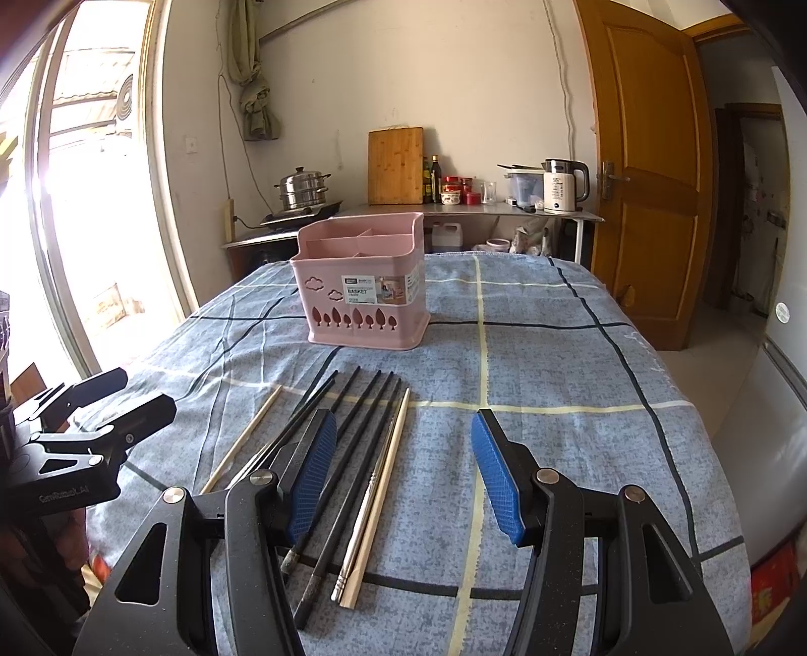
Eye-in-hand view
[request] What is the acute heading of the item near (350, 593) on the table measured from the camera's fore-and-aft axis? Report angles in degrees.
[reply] 14 deg
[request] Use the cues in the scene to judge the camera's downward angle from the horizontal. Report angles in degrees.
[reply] 29 deg
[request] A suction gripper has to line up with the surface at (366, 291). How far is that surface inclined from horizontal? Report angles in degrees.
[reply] 88 deg
